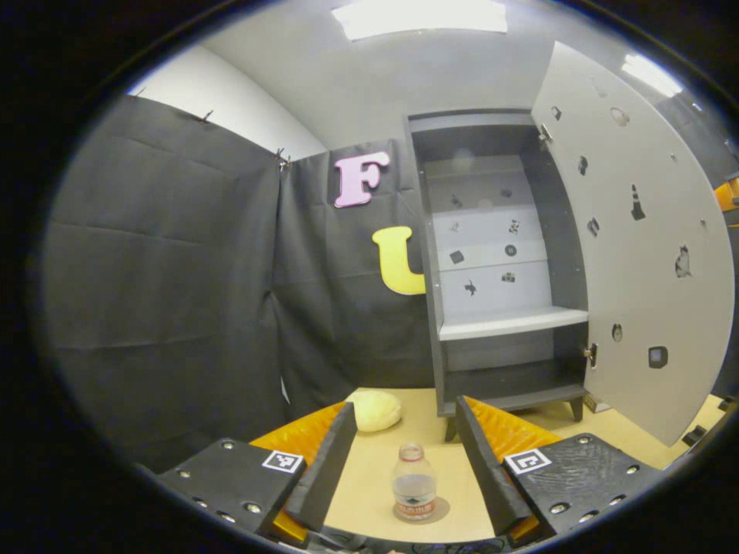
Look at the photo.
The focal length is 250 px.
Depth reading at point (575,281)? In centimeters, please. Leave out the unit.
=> 43.0
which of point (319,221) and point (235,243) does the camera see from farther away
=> point (319,221)
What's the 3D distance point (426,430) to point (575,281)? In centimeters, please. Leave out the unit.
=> 58.8
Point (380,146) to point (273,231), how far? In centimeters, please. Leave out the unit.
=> 70.9
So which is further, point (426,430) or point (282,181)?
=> point (282,181)
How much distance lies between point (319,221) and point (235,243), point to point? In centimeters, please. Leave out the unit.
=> 39.1
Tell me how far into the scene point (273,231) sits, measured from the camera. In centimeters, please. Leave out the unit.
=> 110.5
